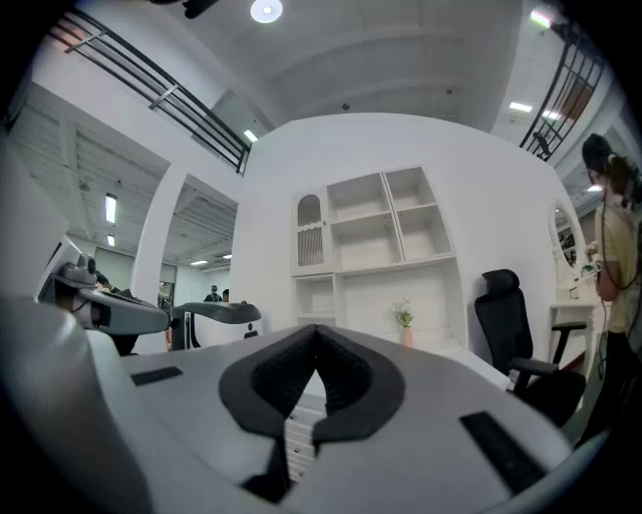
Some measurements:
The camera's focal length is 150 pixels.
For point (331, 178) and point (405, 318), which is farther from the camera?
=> From the camera's viewpoint, the farther of point (331, 178) and point (405, 318) is point (331, 178).
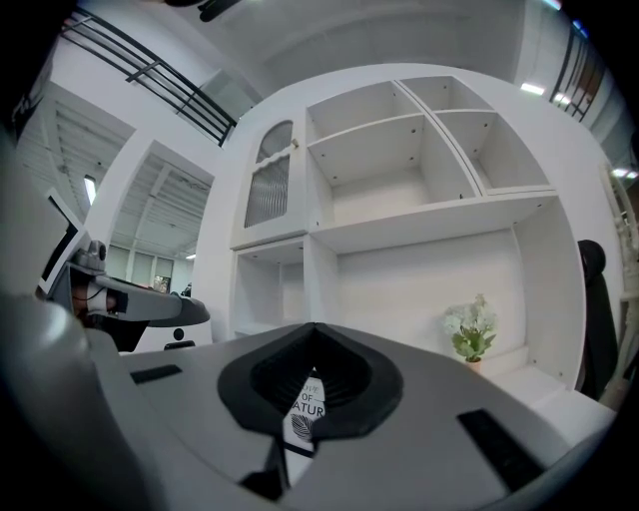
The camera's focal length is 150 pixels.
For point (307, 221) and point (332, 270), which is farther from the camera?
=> From the camera's viewpoint, the farther of point (307, 221) and point (332, 270) is point (332, 270).
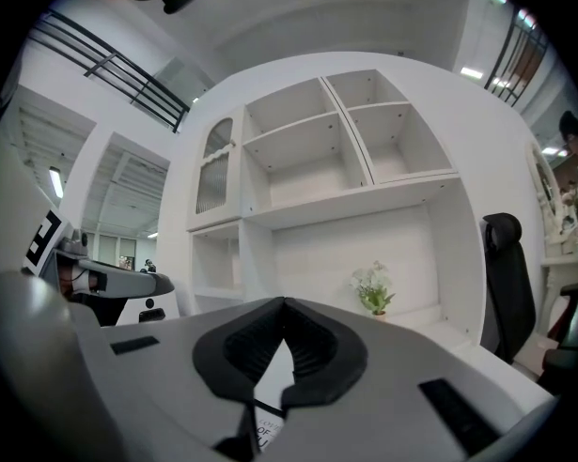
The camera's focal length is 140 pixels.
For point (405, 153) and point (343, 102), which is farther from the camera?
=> From the camera's viewpoint, the farther of point (405, 153) and point (343, 102) is point (343, 102).
